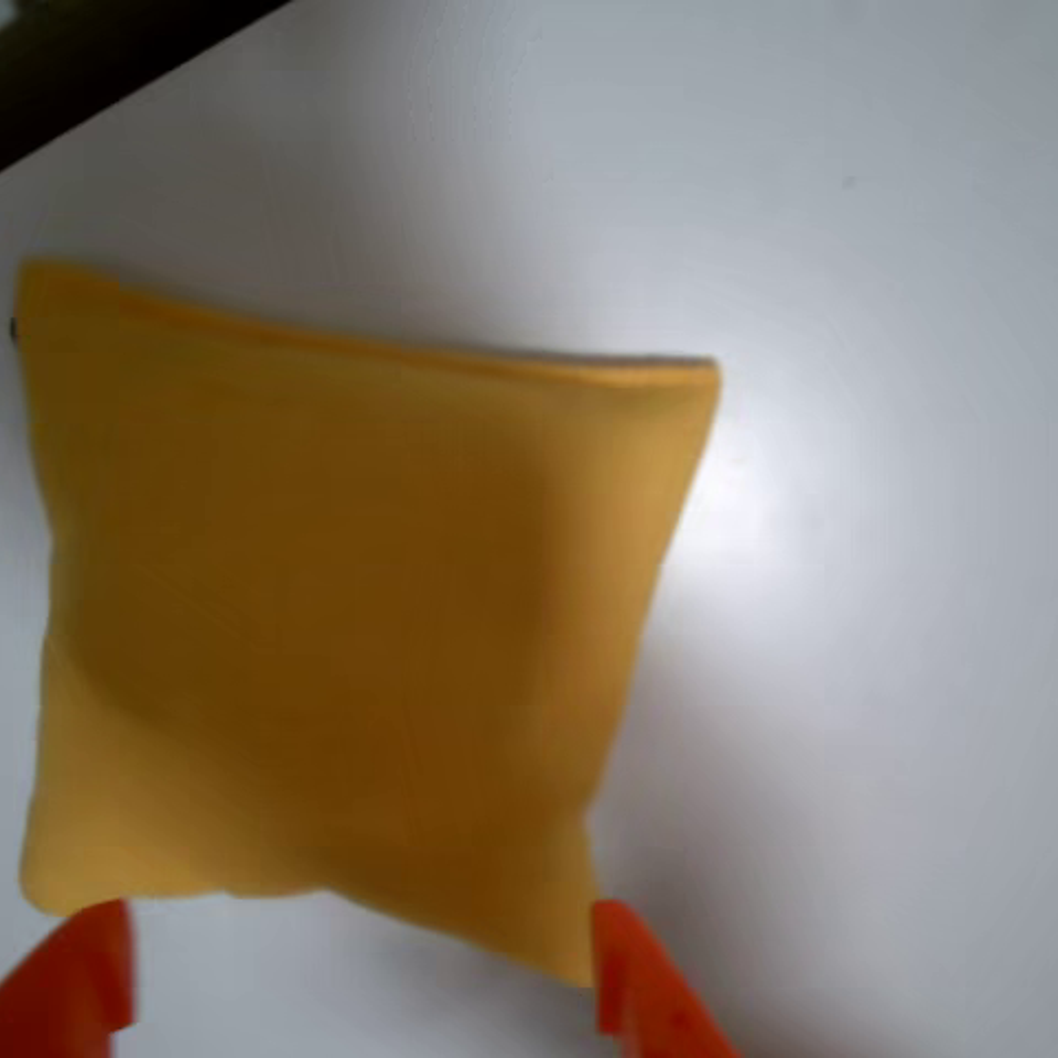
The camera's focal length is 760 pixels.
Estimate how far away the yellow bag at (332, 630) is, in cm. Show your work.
Physical span ≈ 11.9 cm
Edges: (48, 587), (630, 676)
Apparent span = √((630 − 48)² + (676 − 587)²) = 589 px
Depth = focal length × physical span ÷ apparent span = 760 × 11.9 ÷ 589 = 15.4 cm
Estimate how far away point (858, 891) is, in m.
0.188
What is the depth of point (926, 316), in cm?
13.6
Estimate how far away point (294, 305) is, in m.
0.136
